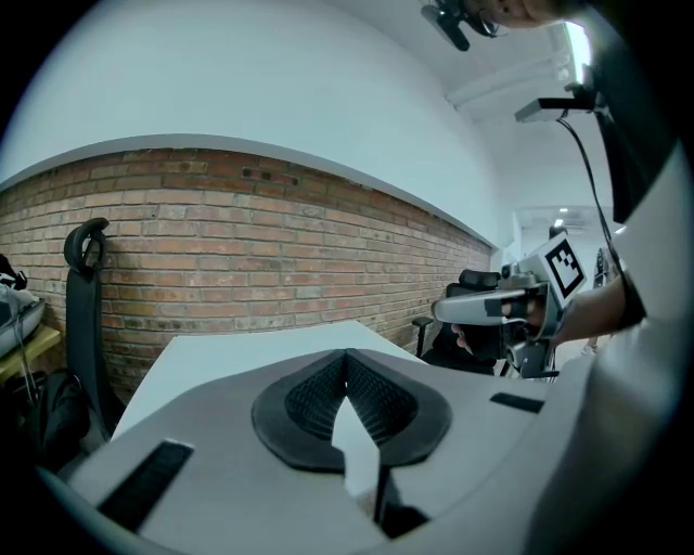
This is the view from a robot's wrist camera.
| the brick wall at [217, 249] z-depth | 48.6 cm |
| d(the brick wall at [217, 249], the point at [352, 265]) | 57.1 cm |
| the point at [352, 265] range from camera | 78.5 cm |
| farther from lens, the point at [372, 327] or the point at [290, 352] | the point at [372, 327] |
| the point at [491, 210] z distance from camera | 168.6 cm |
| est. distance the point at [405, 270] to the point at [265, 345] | 85.2 cm |
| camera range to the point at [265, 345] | 51.3 cm |
